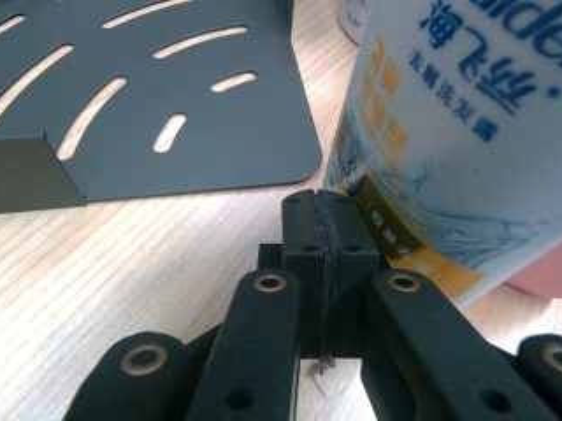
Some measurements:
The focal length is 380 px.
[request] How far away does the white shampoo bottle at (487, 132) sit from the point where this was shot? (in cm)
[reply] Approximately 6.7 cm
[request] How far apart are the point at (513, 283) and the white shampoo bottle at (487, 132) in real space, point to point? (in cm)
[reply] Approximately 9.9 cm
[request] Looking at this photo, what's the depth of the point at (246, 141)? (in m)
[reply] Approximately 0.174 m
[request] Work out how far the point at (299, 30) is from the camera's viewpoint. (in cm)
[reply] Approximately 22.6 cm
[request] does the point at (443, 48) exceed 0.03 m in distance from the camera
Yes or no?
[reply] Yes
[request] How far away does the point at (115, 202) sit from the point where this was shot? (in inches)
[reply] Approximately 6.0 in
